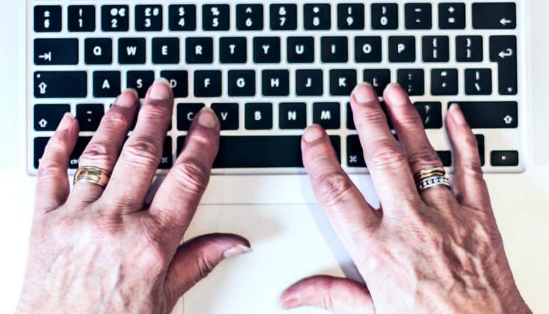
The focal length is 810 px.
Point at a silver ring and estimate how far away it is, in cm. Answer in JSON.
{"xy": [433, 183], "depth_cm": 45.3}
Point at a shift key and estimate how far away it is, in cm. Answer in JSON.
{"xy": [490, 114], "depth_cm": 45.8}
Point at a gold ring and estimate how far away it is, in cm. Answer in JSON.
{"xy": [92, 175], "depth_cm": 45.6}
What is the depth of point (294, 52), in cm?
45.5
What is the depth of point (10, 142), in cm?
46.1
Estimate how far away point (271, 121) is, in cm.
45.4
